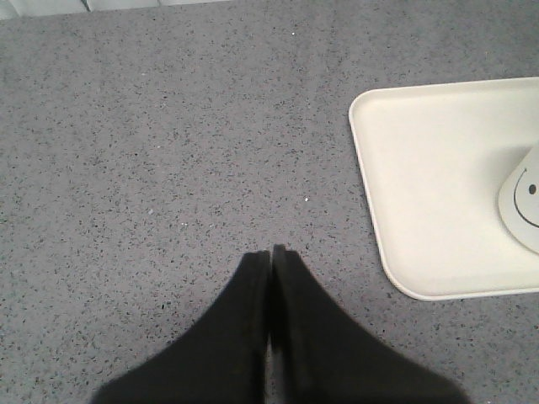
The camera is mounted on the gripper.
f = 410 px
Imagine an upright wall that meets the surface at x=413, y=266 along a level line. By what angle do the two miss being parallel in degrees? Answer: 89 degrees
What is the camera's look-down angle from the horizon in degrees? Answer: 61 degrees
